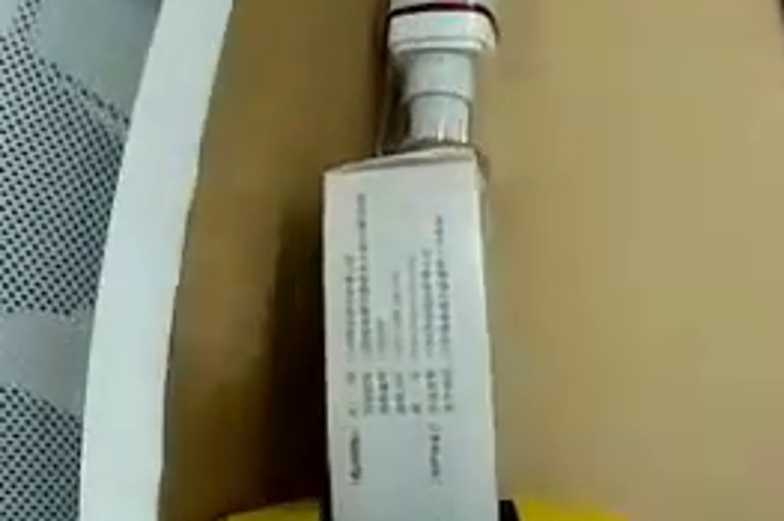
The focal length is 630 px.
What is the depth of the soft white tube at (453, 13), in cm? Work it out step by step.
True span: about 2.7 cm
Endpoints: (389, 13), (493, 13)
Span in the image = 493 - 389 = 104 px
Depth = focal length * true span / span in the image = 630 * 2.7 / 104 = 16.4 cm
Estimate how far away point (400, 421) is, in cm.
9.7
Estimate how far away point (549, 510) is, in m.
0.097
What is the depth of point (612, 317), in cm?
15.4
